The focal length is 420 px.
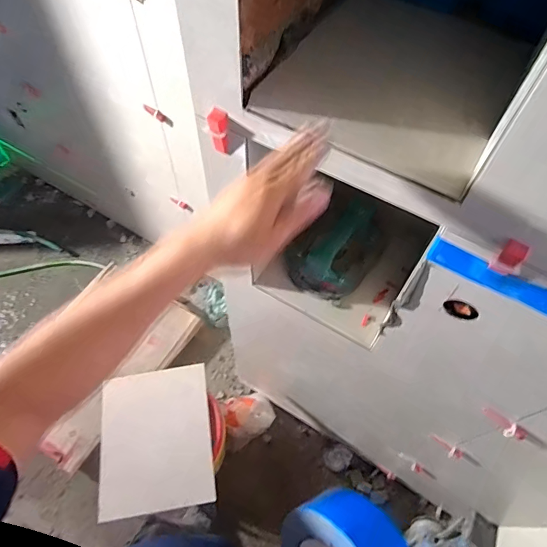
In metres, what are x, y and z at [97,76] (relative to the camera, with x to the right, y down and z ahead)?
(-0.646, -0.723, 1.538)

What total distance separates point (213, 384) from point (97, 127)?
1.120 metres

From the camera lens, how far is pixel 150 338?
5.318 feet

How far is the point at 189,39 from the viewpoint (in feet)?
1.494

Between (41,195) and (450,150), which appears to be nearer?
(450,150)

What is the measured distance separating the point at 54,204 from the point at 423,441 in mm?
1835

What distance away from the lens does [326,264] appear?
83.2cm

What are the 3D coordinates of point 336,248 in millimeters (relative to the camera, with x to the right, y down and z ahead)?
(126, -50, 832)

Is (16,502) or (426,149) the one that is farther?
(16,502)

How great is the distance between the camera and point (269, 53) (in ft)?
1.698

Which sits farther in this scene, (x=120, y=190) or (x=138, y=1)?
(x=120, y=190)

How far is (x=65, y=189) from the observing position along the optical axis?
192.9 cm

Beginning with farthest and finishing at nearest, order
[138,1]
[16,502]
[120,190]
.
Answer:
[120,190] > [16,502] > [138,1]

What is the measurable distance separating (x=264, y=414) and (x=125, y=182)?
3.703 ft

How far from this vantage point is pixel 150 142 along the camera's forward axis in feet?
5.597

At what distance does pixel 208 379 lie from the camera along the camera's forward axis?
62.68 inches

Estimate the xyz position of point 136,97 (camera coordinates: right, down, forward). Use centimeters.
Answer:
(-52.1, -66.6, 159.0)

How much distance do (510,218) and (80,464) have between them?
1.481 m

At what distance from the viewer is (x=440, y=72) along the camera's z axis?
531 mm

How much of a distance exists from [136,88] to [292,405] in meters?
1.281

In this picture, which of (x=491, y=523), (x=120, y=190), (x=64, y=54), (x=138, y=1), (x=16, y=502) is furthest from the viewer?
(x=120, y=190)

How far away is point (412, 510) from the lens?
1.384 metres

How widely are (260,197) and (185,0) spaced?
227 mm
